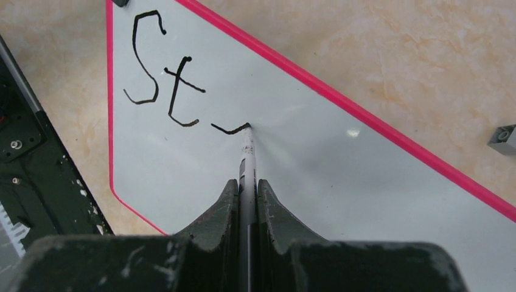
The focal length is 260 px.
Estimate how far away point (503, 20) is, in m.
0.39
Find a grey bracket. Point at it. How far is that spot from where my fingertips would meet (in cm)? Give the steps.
Where the fingertips would meet: at (251, 184), depth ≈ 14.9 cm
Grey bracket: at (502, 141), depth ≈ 35.9 cm
Ahead = object depth - fingertip depth = 35.9 - 14.9 = 21.0 cm
Right of the fingertips ≈ 34.1 cm
Down from the fingertips ≈ -3.0 cm
Total distance = sqrt(ahead^2 + right^2 + down^2) = sqrt(21.0^2 + 34.1^2 + (-3.0)^2) = 40.2 cm
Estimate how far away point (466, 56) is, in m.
0.39
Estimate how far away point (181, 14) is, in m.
0.17
